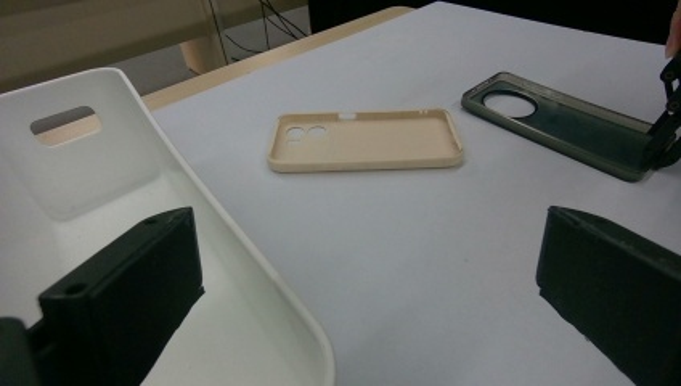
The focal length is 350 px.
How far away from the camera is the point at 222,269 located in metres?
0.229

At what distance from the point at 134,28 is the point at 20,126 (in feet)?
4.848

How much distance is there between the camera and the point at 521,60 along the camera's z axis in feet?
1.431

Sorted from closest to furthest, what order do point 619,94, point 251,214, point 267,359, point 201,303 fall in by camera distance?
point 267,359, point 201,303, point 251,214, point 619,94

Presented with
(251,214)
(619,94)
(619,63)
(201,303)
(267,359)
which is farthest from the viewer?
(619,63)

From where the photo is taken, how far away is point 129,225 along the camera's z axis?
0.853 ft

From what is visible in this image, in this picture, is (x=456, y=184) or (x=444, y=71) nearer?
(x=456, y=184)

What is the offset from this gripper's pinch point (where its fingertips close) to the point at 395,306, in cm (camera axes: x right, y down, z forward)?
(2.3, 5.9, 9.0)

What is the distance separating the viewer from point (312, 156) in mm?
312

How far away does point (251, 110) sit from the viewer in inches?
15.03

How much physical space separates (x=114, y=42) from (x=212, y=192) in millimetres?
1511

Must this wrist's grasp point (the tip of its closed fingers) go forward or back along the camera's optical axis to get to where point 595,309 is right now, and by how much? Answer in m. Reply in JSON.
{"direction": "back", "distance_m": 0.039}

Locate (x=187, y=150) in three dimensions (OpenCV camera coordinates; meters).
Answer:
(-0.145, -0.041, 0.331)

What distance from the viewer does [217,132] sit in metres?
0.350

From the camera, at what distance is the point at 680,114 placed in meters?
0.253

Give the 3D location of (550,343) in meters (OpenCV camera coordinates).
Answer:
(0.112, 0.080, 0.184)

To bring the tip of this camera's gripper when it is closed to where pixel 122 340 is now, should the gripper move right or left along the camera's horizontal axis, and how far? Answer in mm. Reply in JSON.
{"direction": "left", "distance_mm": 48}

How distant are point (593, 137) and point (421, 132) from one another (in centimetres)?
15.1

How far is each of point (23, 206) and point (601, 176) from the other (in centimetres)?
44.1

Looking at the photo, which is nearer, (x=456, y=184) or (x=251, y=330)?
(x=251, y=330)

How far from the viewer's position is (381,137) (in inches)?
12.97

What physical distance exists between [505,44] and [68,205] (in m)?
0.528

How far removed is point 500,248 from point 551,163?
0.114m

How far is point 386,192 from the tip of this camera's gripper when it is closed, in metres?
0.165

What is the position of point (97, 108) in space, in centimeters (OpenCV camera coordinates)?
(-18.0, -6.3, 25.6)

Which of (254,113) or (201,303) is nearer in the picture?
(201,303)

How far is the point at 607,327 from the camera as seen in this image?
0.235ft
